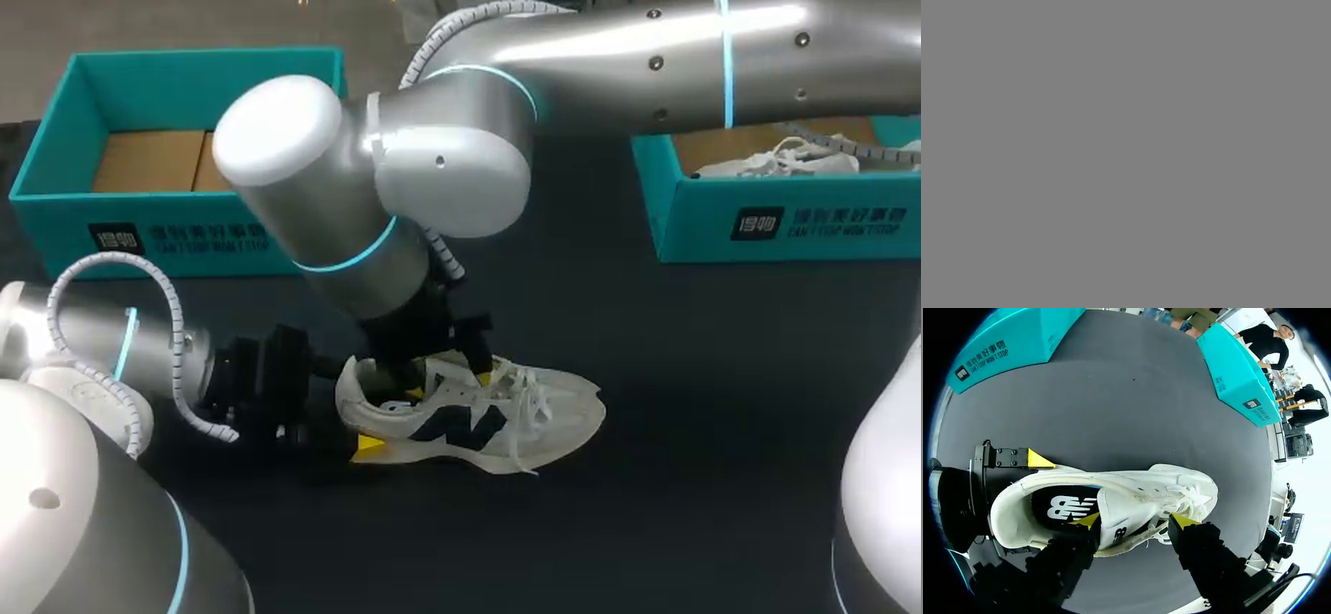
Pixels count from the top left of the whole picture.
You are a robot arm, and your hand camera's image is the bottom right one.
How far is the insole seen at [1066, 507] from me, looking through this camera?
Roughly 0.130 m
Is the separation between point [1135, 374] and the camera under 0.1 m?
No
Estimate the distance that separates point [1066, 367] and the insole seen at [1066, 507].
Roughly 0.230 m
Which is closer: point [1083, 455], point [1049, 520]?
Point [1049, 520]
What distance separates point [1041, 481] from point [1099, 450]?
Roughly 0.104 m
Where along the depth axis is point [1042, 374], counting from the camera?
Roughly 0.151 m
I want to know how far point [1099, 450] is from the camera.
Roughly 0.183 m
